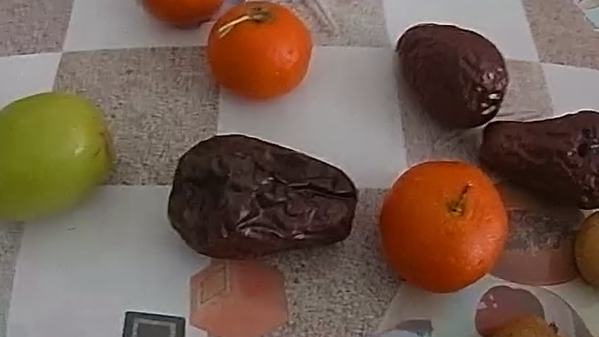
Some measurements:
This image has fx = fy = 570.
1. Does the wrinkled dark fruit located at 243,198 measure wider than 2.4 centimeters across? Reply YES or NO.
YES
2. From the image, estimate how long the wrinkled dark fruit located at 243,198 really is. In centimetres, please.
~5.4 centimeters
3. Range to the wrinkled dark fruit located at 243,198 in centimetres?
~15.5 centimeters
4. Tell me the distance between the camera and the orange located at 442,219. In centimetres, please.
~15.0 centimeters
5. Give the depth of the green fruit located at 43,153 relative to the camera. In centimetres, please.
~16.3 centimeters
